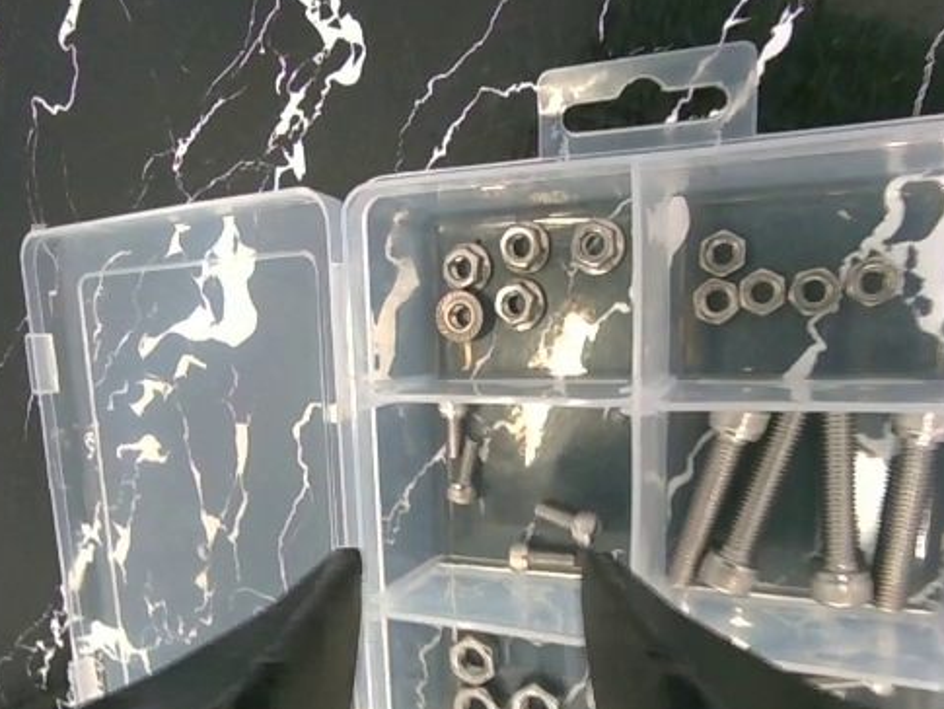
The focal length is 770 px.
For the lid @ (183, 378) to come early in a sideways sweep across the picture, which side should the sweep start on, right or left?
Left.
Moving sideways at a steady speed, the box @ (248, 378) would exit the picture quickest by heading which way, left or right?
Left.
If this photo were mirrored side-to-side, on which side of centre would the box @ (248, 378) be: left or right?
Right.
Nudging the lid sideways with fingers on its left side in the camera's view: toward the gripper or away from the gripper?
Toward the gripper.
